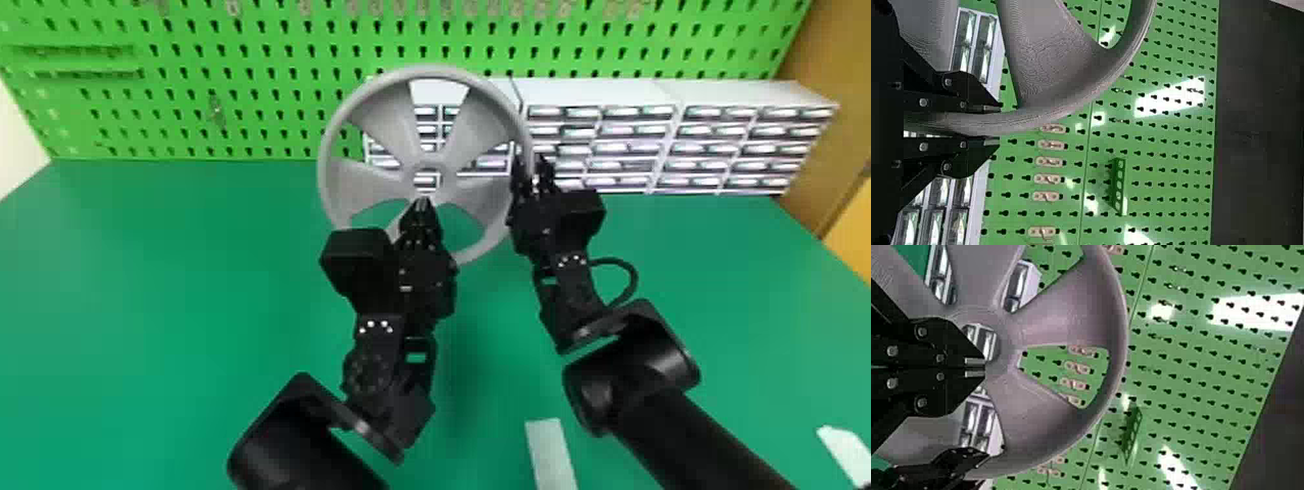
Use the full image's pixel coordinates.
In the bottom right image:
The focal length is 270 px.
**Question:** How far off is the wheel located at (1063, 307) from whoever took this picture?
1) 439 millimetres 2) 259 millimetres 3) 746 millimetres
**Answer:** 2)

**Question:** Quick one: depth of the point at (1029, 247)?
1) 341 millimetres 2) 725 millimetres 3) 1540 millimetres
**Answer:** 2)

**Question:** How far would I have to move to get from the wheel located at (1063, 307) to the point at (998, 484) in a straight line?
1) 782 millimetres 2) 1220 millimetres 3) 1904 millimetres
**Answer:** 1)

